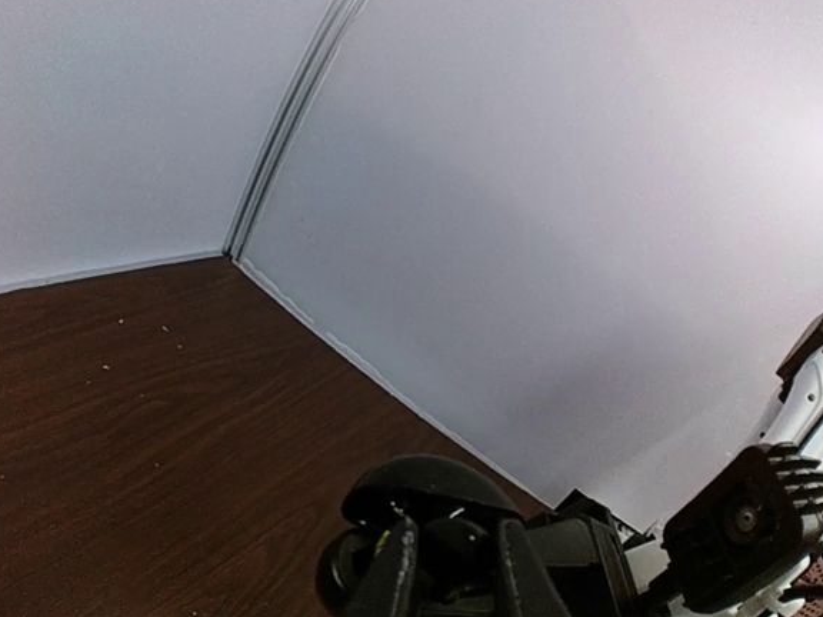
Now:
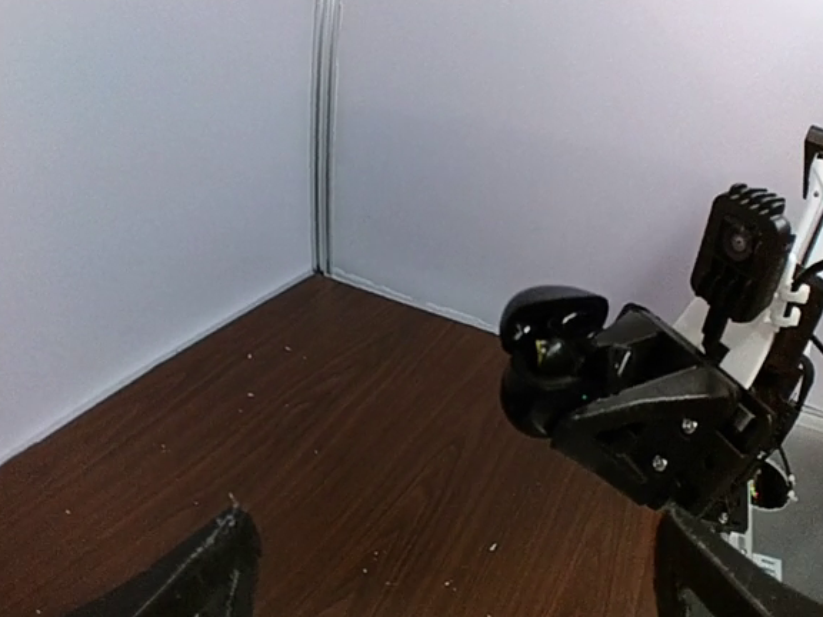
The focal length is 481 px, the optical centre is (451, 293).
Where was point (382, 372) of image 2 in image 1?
[258, 394]
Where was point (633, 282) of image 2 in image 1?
[553, 390]
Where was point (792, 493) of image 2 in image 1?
out of view
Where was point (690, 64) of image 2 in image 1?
[697, 195]
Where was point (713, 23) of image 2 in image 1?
[736, 163]
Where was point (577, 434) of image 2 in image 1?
moved
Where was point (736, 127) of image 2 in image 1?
[717, 273]
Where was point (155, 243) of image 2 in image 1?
[69, 153]
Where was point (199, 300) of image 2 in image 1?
[91, 236]
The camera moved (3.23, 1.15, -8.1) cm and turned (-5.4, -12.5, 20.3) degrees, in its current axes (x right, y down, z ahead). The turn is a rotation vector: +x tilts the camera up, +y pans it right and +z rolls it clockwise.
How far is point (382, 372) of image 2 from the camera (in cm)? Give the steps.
Same point in image 1: (258, 394)
Lens distortion: too large to triangulate
Depth ≈ 65.3 cm
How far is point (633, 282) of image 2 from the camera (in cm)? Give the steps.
Same point in image 1: (553, 390)
Lens distortion: too large to triangulate
Depth ≈ 70.1 cm
